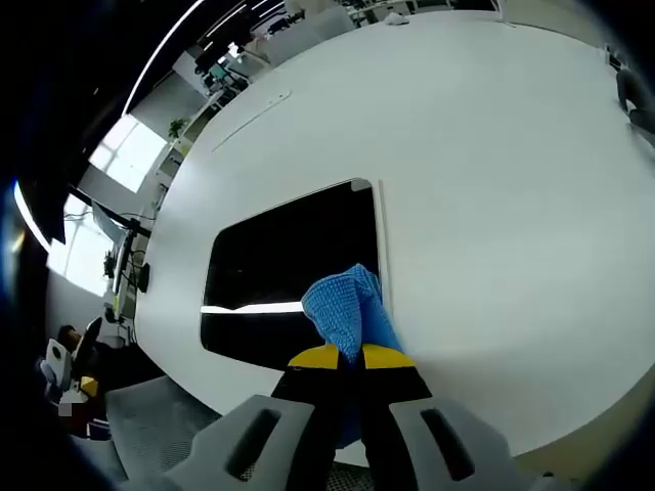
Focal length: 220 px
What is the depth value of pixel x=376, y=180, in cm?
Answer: 17.4 centimetres
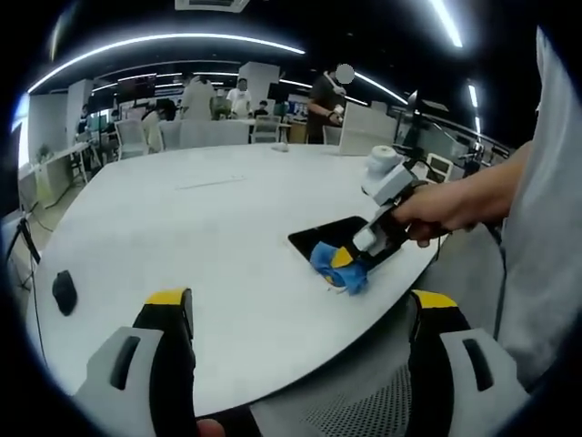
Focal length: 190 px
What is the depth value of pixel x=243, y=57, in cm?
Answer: 386.0 centimetres
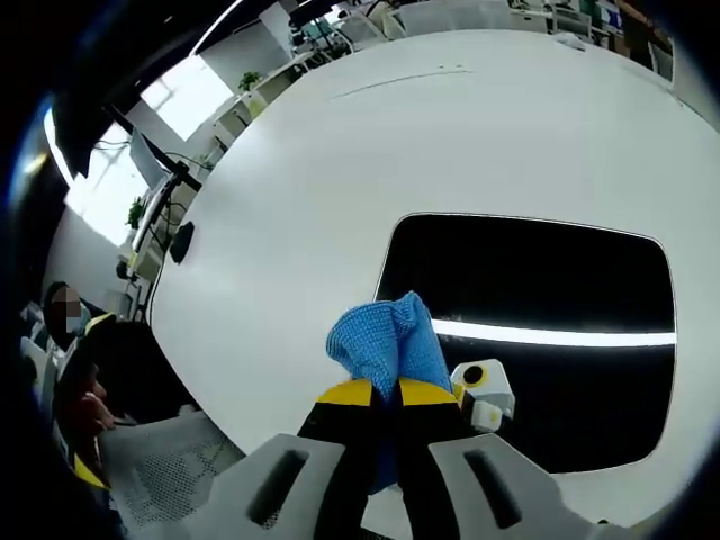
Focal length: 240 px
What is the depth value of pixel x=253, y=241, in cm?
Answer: 26.0 centimetres
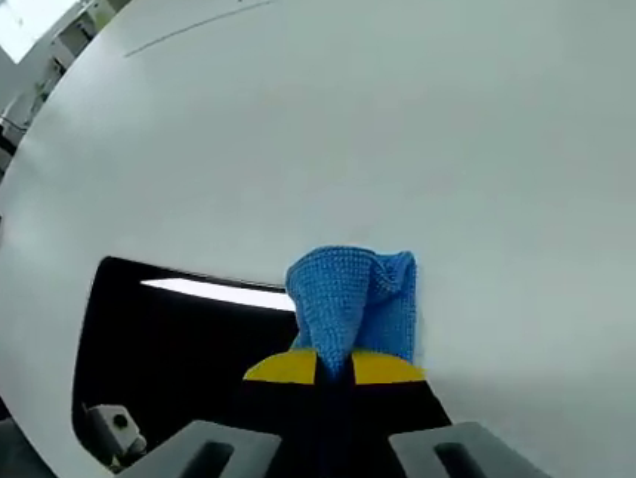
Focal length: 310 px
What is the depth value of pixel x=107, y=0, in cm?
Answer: 206.4 centimetres
